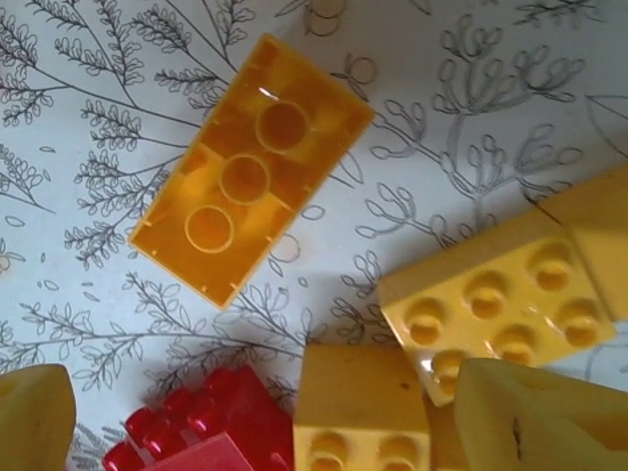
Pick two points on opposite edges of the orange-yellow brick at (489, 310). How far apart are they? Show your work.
True size ≈ 4.7 cm
Endpoints: (406, 349), (584, 267)
Size in pixels = √((584 − 406)² + (349 − 267)²) = 196 px
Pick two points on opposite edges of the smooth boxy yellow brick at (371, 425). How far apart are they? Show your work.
True size ≈ 3.1 cm
Endpoints: (294, 425), (427, 425)
Size in pixels = 427 − 294 = 133 px
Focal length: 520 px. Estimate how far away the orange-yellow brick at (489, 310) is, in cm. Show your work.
Depth = focal length × true size ÷ size in pixels = 520 × 4.7 ÷ 196 = 12.5 cm
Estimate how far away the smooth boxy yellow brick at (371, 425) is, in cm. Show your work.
Depth = focal length × true size ÷ size in pixels = 520 × 3.1 ÷ 133 = 12.1 cm
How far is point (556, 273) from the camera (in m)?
0.124
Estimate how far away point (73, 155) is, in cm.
15.7
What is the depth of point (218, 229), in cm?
13.3
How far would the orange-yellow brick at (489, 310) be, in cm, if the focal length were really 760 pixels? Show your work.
Depth = focal length × true size ÷ size in pixels = 760 × 4.7 ÷ 196 = 18.2 cm
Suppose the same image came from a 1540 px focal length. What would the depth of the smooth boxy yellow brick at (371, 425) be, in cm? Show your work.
Depth = focal length × true size ÷ size in pixels = 1540 × 3.1 ÷ 133 = 35.9 cm
